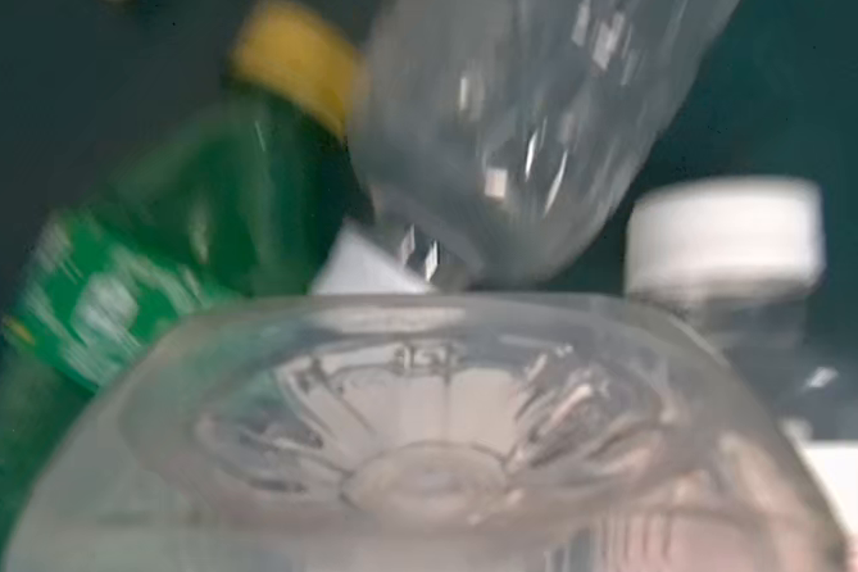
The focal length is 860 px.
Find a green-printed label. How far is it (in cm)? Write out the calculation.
Position in the image: (104, 291)
Edges: (79, 382), (148, 251)
Size in the image = sqrt((148 - 79)^2 + (382 - 251)^2) = 148 px
Actual size ≈ 2.9 cm
Distance from the camera = focal length * actual size / size in the image = 860 * 2.9 / 148 = 16.9 cm
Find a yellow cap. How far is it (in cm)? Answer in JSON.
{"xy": [291, 57], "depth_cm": 17.9}
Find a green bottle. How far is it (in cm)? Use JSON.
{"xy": [214, 222], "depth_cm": 17.6}
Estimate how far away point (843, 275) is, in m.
0.205
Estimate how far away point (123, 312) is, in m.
0.173
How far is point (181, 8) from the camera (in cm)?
20.7
